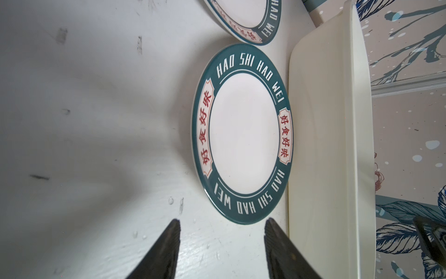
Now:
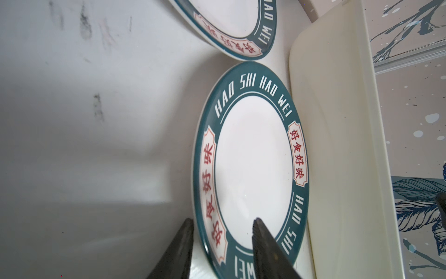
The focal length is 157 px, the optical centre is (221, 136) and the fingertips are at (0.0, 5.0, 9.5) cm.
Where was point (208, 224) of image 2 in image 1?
[199, 147]
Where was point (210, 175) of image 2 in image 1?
[206, 115]
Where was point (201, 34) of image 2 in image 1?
[214, 14]
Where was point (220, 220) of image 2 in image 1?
[209, 151]
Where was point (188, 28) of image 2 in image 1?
[205, 9]
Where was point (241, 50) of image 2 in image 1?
[244, 35]
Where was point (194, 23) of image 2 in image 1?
[210, 5]
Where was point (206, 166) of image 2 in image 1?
[204, 106]
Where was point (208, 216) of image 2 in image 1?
[200, 140]
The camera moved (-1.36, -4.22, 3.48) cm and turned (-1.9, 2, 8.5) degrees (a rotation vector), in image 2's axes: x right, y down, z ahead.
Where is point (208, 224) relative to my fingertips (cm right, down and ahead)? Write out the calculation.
Same point in image 1: (199, 147)
Lens distortion: small
With the camera's turn undone = (199, 147) rotated by (1.9, -2, -8.5) degrees = (195, 145)
Shift in y = 145 - 224 = -79 px
Pixels from centre = 145 - 136 = 9 px
Depth = (focal length * move down - pixels from centre * move ahead) / shift = (157 * (-4.22) - 9 * 3.48) / (-79) = (-662.54 - 31.32) / (-79) = -693.86 / (-79) = 8.8 cm
Right of the camera: about -0.8 cm
Down from the camera: about 4.6 cm
From the fingertips = (right, down, depth) - fingertips = (-0.8, 4.6, 8.8) - (0.0, 5.0, 9.5) = (-0.8, -0.4, -0.7) cm
Is that point where the fingertips would close? yes
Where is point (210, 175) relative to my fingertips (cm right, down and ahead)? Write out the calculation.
Same point in image 1: (206, 115)
Lens distortion: small
With the camera's turn undone = (206, 115) rotated by (1.9, -2, -8.5) degrees = (197, 112)
Shift in y = 112 - 175 = -63 px
Pixels from centre = 112 - 136 = -24 px
Depth = (focal length * move down - pixels from centre * move ahead) / shift = (157 * (-4.22) - (-24) * 3.48) / (-63) = (-662.54 - (-83.52)) / (-63) = -579.02 / (-63) = 9.2 cm
Right of the camera: about -0.7 cm
Down from the camera: about 2.1 cm
From the fingertips = (right, down, depth) - fingertips = (-0.7, 2.1, 9.2) - (0.0, 5.0, 9.5) = (-0.7, -2.9, -0.3) cm
Is that point where the fingertips would close? no
